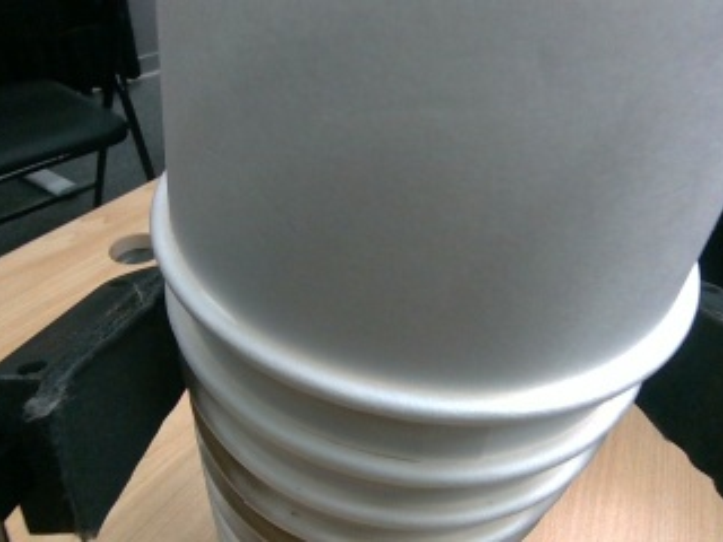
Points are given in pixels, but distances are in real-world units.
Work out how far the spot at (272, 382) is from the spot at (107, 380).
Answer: 0.030 m
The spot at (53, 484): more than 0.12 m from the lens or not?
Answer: no
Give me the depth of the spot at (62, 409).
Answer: 0.061 m
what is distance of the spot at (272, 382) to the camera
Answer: 0.055 m
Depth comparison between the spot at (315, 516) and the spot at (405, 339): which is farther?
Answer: the spot at (315, 516)
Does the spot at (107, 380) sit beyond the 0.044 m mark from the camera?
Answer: yes
